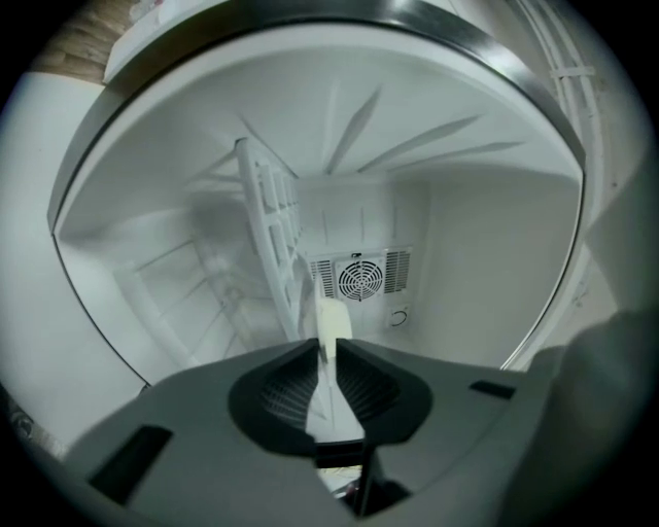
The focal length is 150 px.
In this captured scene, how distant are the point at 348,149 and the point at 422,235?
0.232 meters

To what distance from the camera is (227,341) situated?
0.230 meters

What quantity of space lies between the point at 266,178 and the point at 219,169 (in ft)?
0.095

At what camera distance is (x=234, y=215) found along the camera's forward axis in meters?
0.216

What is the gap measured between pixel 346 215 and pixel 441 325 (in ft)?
0.845

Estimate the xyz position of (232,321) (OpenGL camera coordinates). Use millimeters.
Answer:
(-184, -113, -258)

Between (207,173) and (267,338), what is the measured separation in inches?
13.78

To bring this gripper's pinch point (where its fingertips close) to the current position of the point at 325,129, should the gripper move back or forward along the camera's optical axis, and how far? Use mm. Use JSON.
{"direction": "back", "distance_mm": 56}

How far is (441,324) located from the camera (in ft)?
0.769

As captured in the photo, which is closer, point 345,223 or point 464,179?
point 464,179

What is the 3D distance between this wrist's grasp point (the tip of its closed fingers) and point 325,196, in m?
0.186

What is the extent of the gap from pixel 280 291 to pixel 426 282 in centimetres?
29.2

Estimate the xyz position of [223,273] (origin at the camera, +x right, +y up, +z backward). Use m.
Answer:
(-0.185, -0.019, -0.244)

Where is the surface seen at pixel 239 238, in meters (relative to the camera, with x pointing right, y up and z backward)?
(-0.145, 0.040, -0.231)

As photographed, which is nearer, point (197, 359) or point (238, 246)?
point (197, 359)

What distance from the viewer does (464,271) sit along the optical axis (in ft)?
0.586

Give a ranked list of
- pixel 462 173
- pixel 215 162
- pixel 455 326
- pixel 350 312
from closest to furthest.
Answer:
pixel 215 162 < pixel 462 173 < pixel 455 326 < pixel 350 312

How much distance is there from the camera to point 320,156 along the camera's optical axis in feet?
0.320

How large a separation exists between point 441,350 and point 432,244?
200mm

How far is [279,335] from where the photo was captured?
326 mm

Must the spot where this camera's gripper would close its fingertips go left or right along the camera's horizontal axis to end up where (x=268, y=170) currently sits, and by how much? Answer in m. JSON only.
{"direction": "left", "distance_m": 0.043}

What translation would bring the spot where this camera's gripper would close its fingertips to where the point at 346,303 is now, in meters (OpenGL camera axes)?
(0.027, -0.027, -0.189)

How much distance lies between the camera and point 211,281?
0.220 m

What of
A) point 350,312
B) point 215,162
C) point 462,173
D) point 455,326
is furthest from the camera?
point 350,312

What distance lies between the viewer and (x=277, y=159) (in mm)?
85

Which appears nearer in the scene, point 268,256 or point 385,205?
point 268,256

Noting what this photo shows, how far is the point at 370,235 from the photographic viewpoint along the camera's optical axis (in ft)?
0.811
